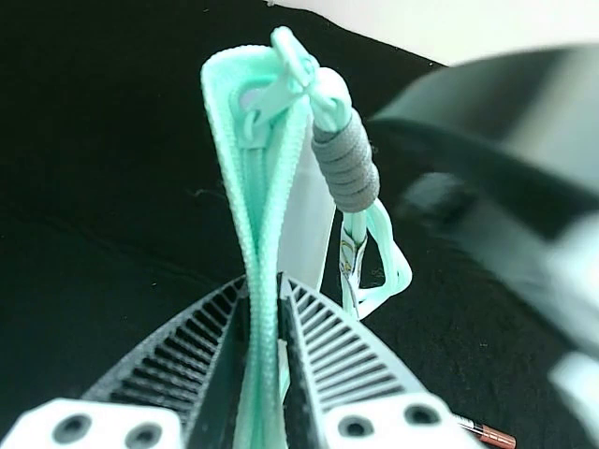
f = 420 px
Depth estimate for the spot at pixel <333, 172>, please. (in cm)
12.4cm
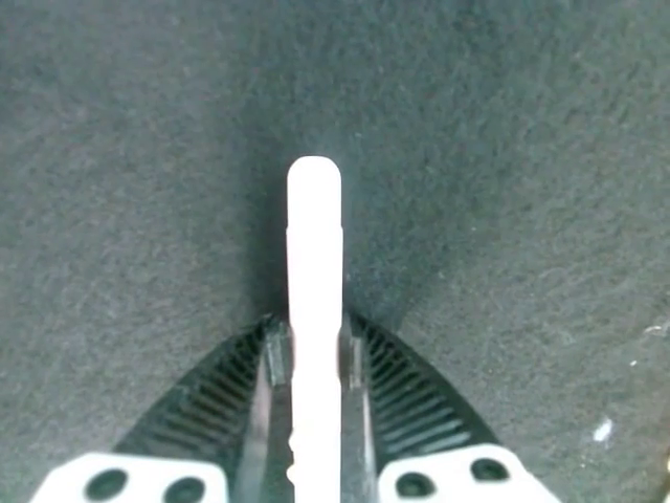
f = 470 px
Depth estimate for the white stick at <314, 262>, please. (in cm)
12.5cm
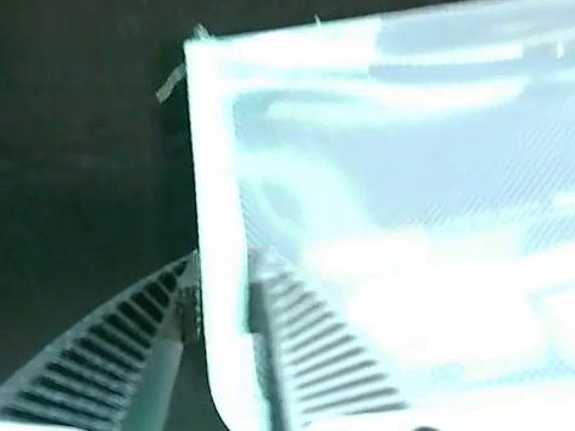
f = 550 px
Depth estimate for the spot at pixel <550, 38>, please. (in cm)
16.8cm
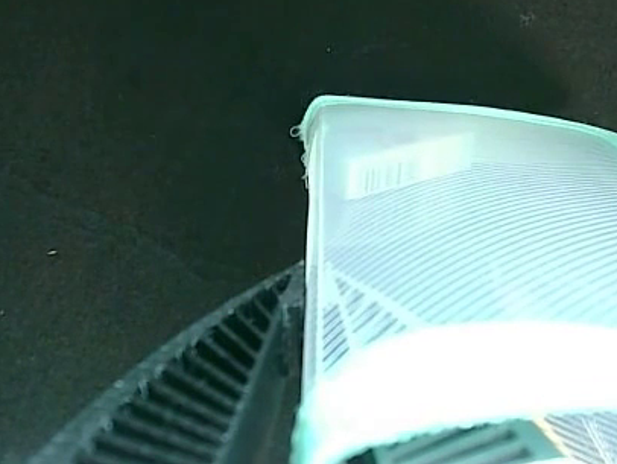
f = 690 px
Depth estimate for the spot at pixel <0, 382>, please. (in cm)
24.4cm
